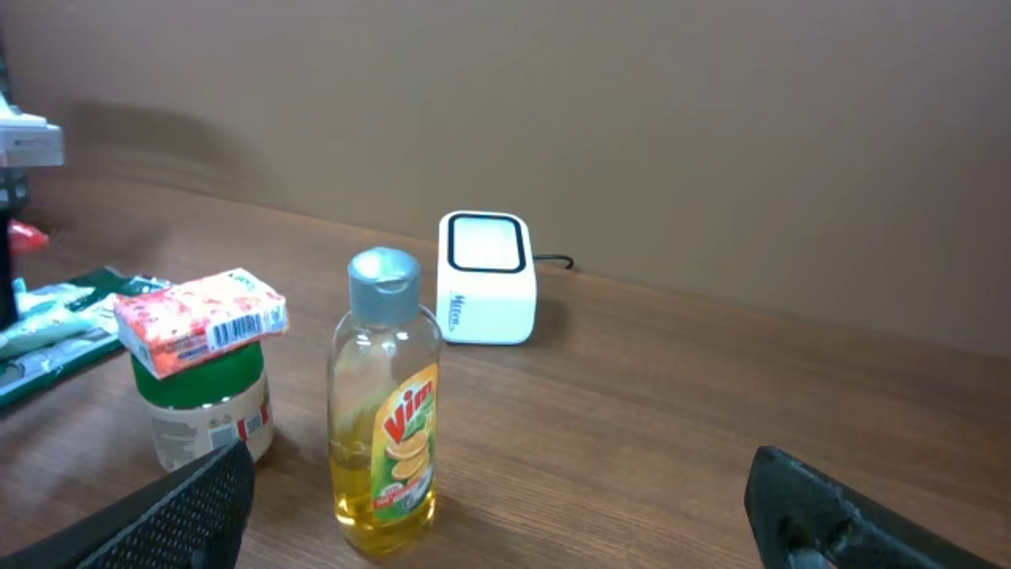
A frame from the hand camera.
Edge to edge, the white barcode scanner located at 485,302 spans 8.6cm.
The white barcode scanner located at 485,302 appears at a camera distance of 45.4cm.
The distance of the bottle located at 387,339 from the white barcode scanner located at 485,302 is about 22.9cm.
